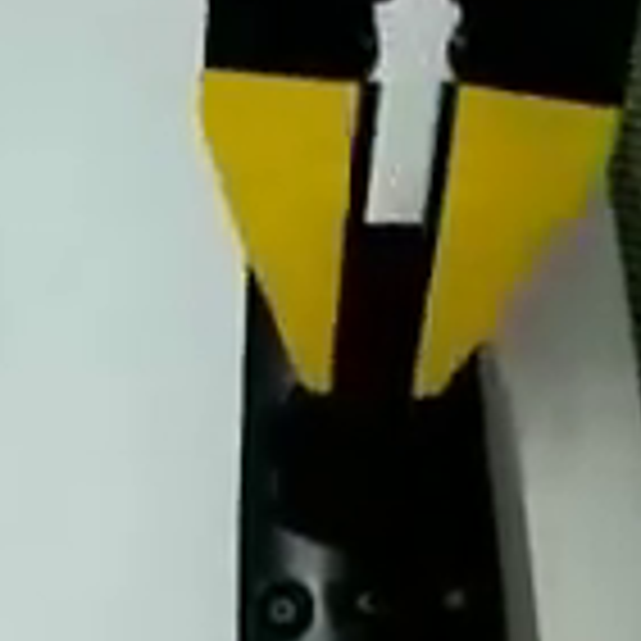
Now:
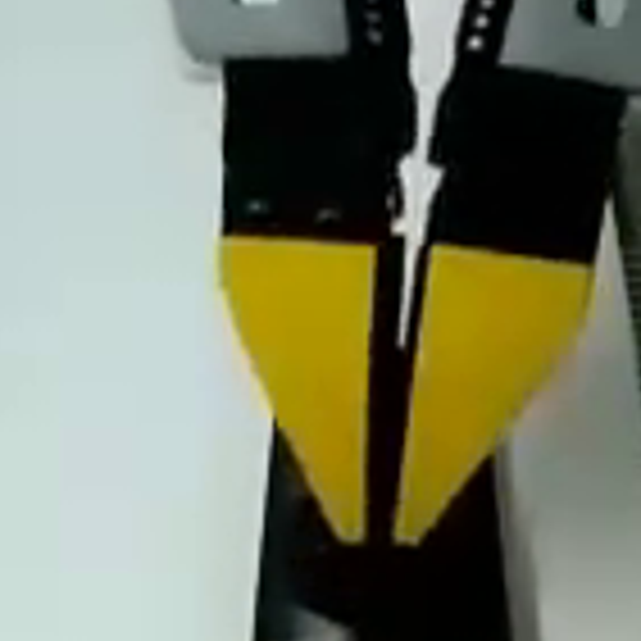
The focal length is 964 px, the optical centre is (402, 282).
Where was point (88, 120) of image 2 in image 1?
out of view
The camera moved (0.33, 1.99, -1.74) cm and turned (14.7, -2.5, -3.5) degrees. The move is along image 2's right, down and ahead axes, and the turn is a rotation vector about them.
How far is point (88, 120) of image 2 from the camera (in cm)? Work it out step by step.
Match in image 1: out of view, so can't triangulate
Estimated depth: about 28.5 cm
